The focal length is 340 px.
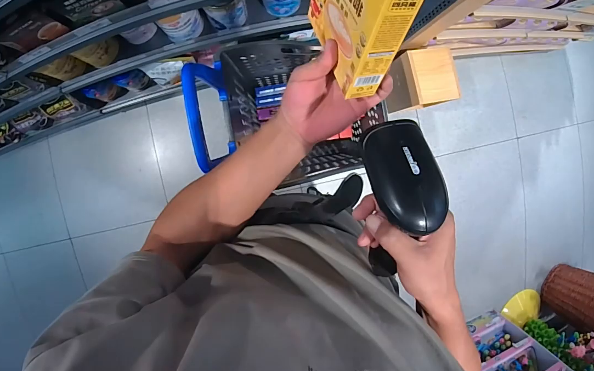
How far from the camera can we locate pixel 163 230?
38.6 centimetres

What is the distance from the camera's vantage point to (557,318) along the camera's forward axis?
1.473 metres

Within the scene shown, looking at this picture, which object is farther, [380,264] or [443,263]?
[380,264]

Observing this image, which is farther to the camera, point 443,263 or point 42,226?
point 42,226

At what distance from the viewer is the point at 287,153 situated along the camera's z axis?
15.77 inches

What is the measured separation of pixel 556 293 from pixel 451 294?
180.8cm

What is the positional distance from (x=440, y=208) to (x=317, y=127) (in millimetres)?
175

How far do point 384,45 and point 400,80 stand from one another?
1.003m

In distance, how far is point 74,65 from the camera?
2.759 feet

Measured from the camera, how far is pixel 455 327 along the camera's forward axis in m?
0.312

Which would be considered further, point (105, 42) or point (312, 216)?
point (105, 42)

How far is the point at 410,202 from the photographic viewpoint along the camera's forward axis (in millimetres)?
263

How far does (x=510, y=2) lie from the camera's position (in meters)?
0.671

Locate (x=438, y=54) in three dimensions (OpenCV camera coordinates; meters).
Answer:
(0.517, -0.473, 1.077)

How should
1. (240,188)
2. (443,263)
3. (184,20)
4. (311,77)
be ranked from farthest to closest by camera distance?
(184,20) → (240,188) → (311,77) → (443,263)

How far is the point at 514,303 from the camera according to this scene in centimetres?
158.6

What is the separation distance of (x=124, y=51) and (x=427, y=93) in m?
1.014

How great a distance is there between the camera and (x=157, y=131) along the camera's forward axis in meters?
1.359

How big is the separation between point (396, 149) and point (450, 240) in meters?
0.100

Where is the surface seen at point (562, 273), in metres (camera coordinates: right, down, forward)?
(1.538, 0.500, 1.446)

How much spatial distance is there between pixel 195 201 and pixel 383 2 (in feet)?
0.983

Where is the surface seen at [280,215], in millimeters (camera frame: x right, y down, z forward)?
(-22, 40, 443)

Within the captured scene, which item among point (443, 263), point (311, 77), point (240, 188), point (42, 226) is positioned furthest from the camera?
point (42, 226)
